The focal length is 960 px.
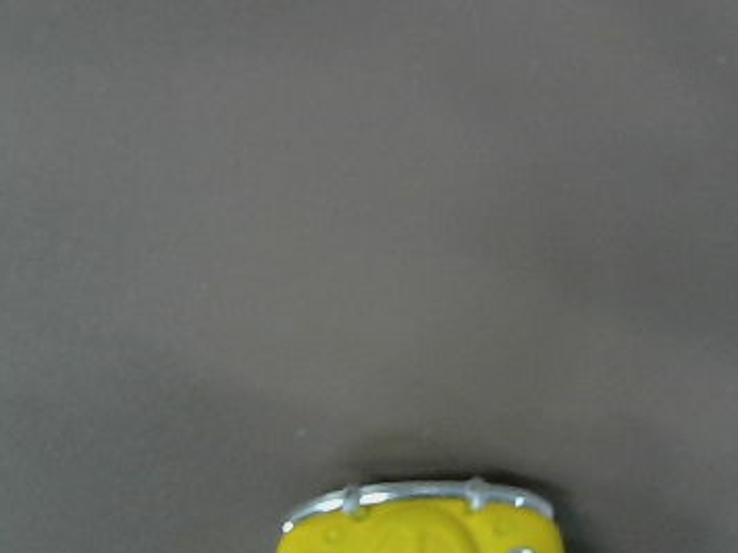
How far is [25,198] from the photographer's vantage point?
13.7 cm

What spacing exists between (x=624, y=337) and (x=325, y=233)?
0.160 ft

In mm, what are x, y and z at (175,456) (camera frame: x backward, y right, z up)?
(-164, -32, -30)

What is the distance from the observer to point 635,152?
0.424 ft

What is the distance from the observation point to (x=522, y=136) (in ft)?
0.422

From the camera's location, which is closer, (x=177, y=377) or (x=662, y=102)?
(x=662, y=102)

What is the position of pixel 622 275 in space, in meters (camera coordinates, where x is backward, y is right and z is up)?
(-0.141, 0.037, 0.000)

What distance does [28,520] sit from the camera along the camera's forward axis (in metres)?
0.174

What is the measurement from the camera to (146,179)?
0.135 m

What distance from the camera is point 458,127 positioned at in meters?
0.128

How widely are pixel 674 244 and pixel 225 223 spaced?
0.065 meters

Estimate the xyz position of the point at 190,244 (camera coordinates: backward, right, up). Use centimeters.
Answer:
(-14.1, -2.6, 0.5)

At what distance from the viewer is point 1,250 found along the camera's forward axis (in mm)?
143

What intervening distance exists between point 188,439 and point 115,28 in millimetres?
70

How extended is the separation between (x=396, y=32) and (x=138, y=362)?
67 mm

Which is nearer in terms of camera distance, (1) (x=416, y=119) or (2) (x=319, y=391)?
(1) (x=416, y=119)

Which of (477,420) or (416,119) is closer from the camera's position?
(416,119)

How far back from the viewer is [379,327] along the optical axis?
0.148m

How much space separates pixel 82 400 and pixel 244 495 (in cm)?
3.2

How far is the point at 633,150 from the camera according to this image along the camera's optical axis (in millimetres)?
129

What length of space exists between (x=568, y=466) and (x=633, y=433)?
12 millimetres
